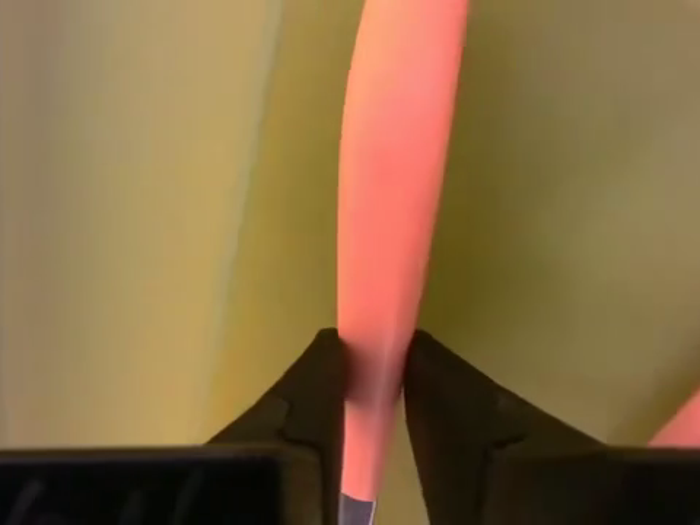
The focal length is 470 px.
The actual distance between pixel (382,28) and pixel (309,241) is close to 5cm.
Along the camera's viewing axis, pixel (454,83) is 8cm out.
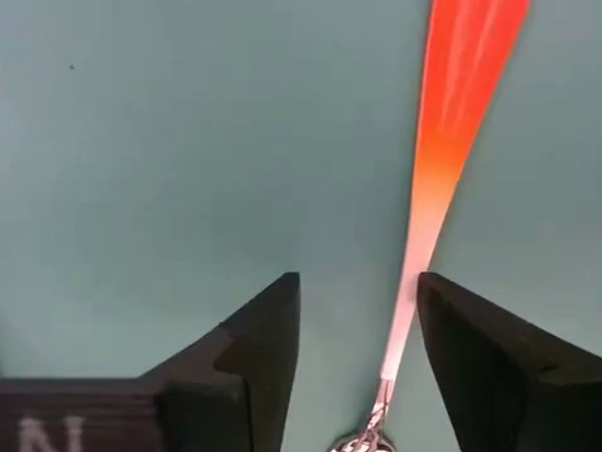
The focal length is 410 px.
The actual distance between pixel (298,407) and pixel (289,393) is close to 5cm.
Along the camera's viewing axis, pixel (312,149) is 10cm out.
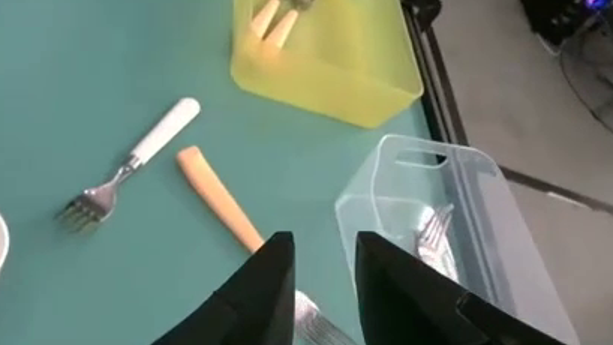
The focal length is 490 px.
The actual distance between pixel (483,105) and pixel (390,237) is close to 219cm.
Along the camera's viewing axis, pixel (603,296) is 204cm out.
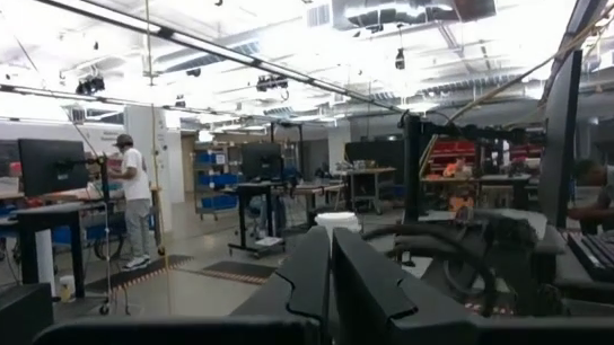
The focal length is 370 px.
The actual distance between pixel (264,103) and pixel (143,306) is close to 369cm.
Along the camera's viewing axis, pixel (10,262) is 290cm out.
